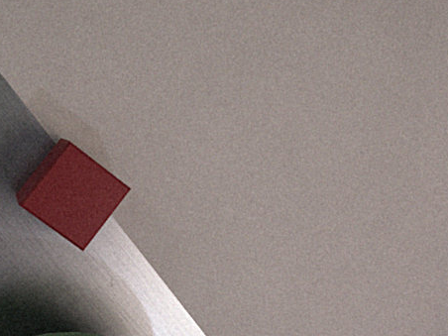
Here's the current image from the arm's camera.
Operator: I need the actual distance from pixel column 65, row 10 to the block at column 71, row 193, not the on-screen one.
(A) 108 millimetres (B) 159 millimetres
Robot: (A)
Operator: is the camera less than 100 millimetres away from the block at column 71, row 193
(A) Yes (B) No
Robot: (B)
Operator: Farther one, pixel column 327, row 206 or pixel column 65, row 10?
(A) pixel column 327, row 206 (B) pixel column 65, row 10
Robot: (A)
